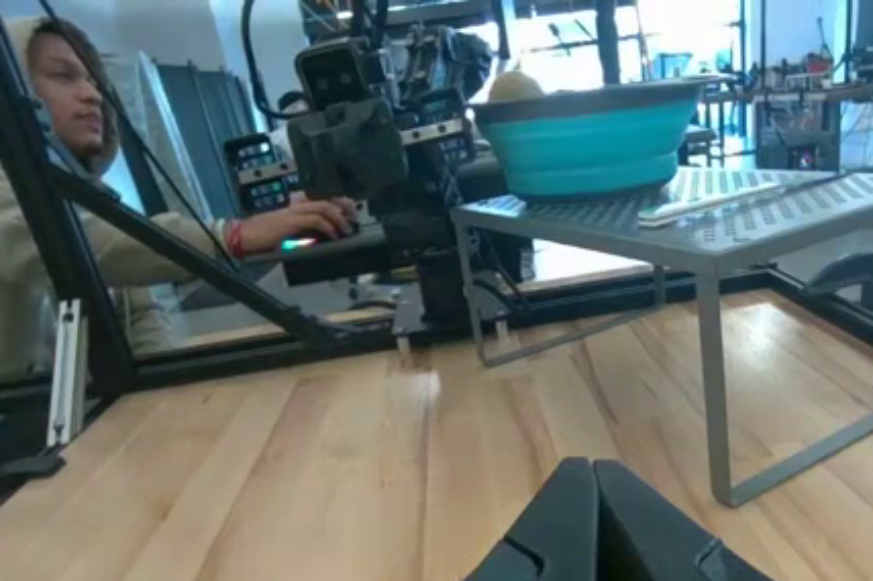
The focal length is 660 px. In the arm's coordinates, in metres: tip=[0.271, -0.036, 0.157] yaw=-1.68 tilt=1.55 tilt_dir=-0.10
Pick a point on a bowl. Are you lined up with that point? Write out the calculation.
Bowl: at (586, 143)
Going straight down, the gripper lands: below the picture
Gap right in the picture ≈ 0.027 m
Gap up in the picture ≈ 0.400 m
Picture right, in the arm's axes = (cos(yaw), sin(yaw)) = (cos(-1.68), sin(-1.68)) = (-0.109, -0.994)
Picture up, in the arm's axes = (-sin(yaw), cos(yaw)) = (0.994, -0.109)
Move = gap right × picture right + gap up × picture up = 0.027 × (-0.109, -0.994) + 0.400 × (0.994, -0.109) = (0.395, -0.070) m
Goal = tip + move = (0.271, -0.036) + (0.395, -0.070) = (0.666, -0.106) m
Distance to move = √(0.395² + (-0.070)²) = 0.401 m
Lined up (within 0.02 m)? 0.401 ≥ 0.02, so no
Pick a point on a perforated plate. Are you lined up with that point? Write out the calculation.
Perforated plate: at (735, 235)
Going straight down, the gripper lands: below the picture
Gap right in the picture ≈ 0.095 m
Gap up in the picture ≈ 0.265 m
Picture right, in the arm's axes = (cos(yaw), sin(yaw)) = (cos(-1.68), sin(-1.68)) = (-0.109, -0.994)
Picture up, in the arm's axes = (-sin(yaw), cos(yaw)) = (0.994, -0.109)
Move = gap right × picture right + gap up × picture up = 0.095 × (-0.109, -0.994) + 0.265 × (0.994, -0.109) = (0.253, -0.123) m
Goal = tip + move = (0.271, -0.036) + (0.253, -0.123) = (0.524, -0.159) m
Distance to move = √(0.253² + (-0.123)²) = 0.281 m
Lined up (within 0.02 m)? 0.281 ≥ 0.02, so no
